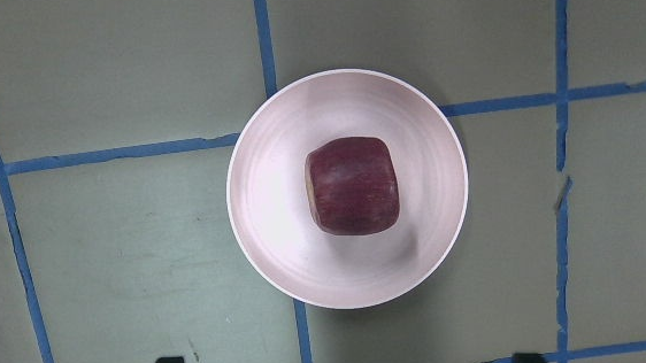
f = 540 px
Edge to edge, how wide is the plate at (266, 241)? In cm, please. The estimated width of the plate at (266, 241) is 19.3 cm.
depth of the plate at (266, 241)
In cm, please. The estimated depth of the plate at (266, 241) from the camera is 45.4 cm.
